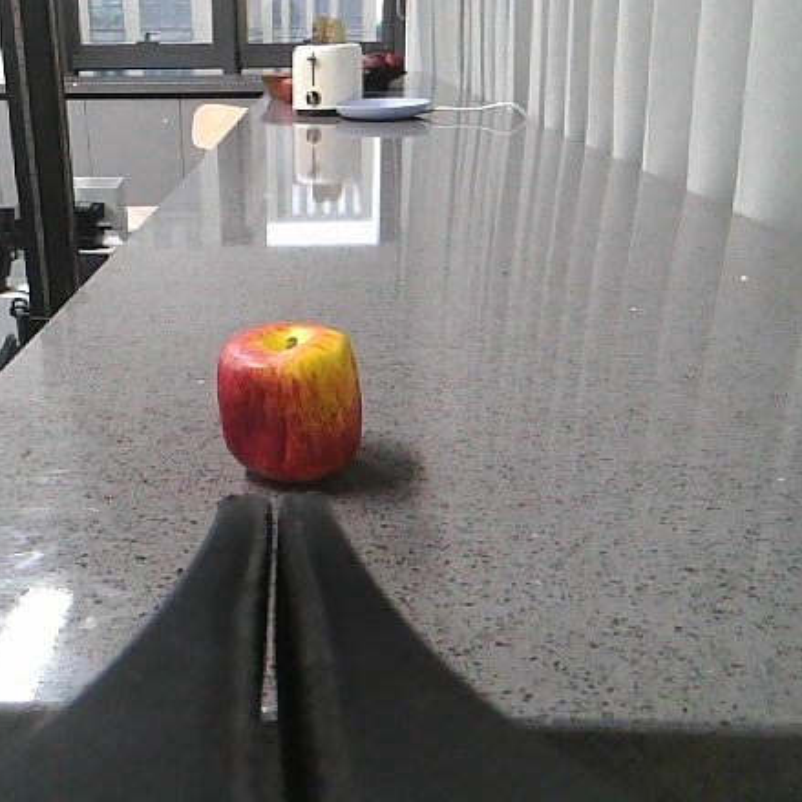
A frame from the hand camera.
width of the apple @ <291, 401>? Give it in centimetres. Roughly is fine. About 6cm across.
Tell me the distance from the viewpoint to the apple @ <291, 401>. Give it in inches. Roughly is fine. Around 15in.
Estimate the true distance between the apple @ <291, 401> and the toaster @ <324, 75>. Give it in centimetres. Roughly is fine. Around 190cm, point to point.
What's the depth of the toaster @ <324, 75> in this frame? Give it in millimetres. Depth: 2166mm.
